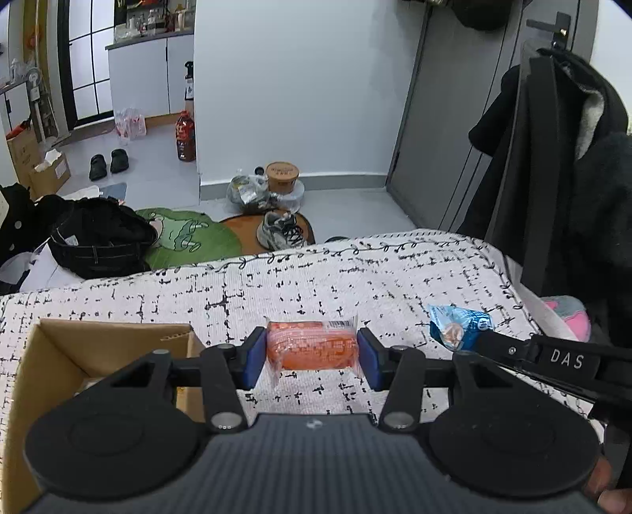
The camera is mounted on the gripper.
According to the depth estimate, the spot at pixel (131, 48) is 141.9 cm from the camera.
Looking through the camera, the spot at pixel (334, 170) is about 138.5 cm away.
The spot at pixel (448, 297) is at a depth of 33.5 cm.
